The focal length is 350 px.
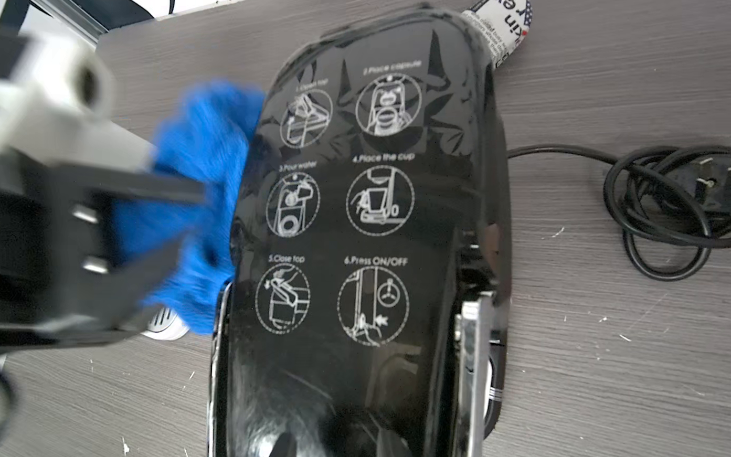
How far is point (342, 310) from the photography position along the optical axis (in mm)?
104

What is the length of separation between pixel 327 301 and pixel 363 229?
24mm

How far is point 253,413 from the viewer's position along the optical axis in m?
0.10

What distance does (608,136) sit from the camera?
322 millimetres

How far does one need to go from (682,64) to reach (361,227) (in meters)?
0.36

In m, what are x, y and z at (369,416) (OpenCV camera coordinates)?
(0.001, 0.047, 0.092)

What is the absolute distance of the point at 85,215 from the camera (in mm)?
133

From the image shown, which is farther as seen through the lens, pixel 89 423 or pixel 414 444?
pixel 89 423

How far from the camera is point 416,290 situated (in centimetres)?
9.9

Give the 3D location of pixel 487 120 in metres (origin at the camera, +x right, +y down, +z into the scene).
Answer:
(0.039, -0.033, 0.120)

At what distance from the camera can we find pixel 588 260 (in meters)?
0.30

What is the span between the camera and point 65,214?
0.13 meters

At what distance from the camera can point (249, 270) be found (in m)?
0.12

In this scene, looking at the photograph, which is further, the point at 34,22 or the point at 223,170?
the point at 34,22

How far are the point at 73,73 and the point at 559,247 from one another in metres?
0.35

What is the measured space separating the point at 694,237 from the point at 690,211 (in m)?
0.02

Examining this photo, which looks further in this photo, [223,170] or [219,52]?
[219,52]

